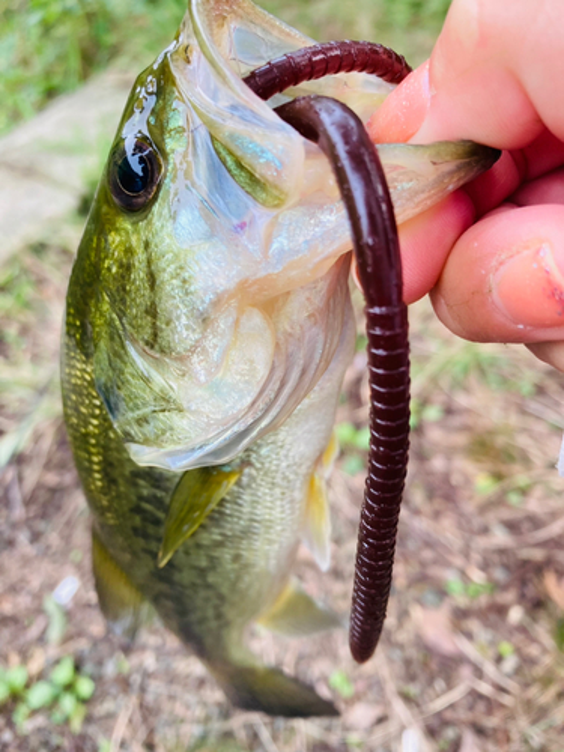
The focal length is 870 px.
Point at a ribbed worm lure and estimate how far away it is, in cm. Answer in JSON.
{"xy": [376, 294], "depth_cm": 14.1}
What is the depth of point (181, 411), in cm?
19.4
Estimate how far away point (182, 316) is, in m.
0.182
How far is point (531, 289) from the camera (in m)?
0.171
